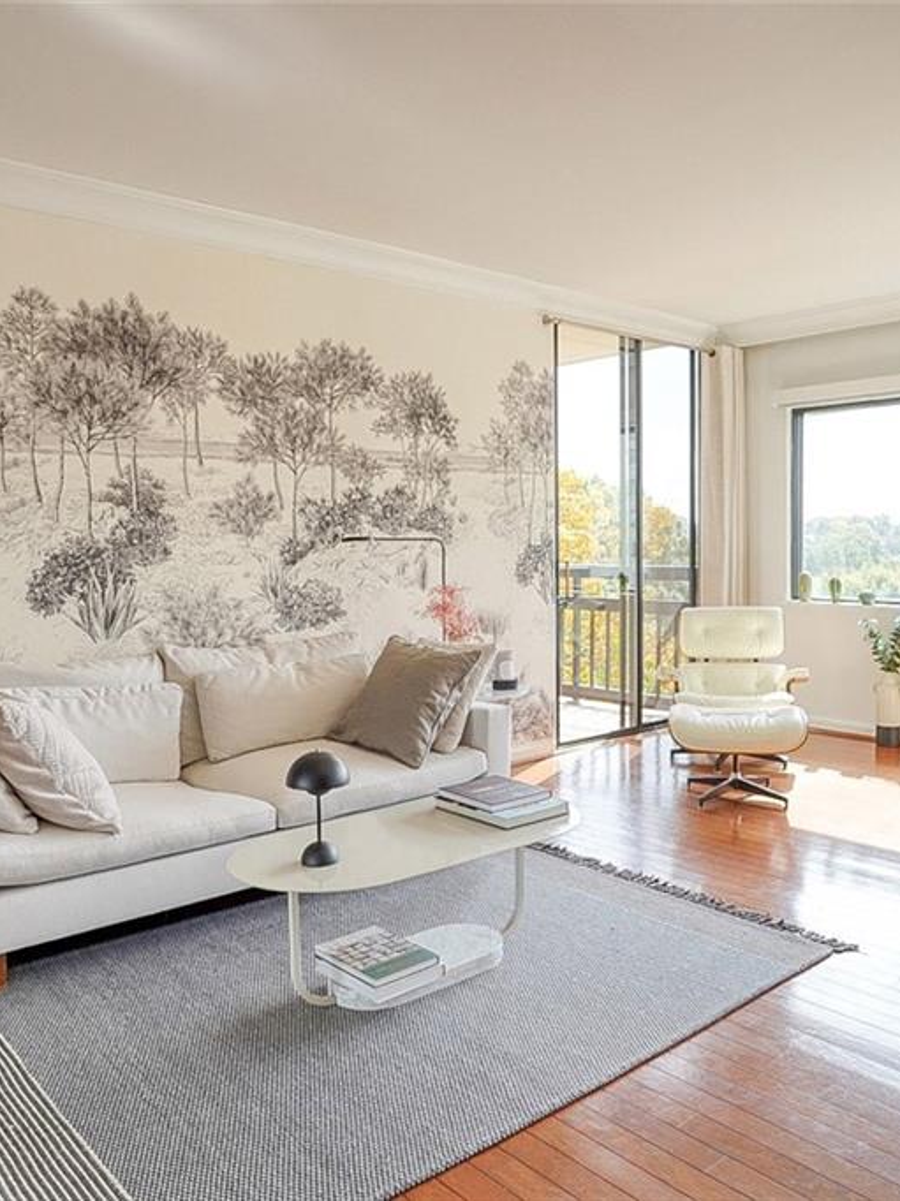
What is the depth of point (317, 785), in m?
2.623
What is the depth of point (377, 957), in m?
2.684
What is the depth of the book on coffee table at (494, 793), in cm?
314.6
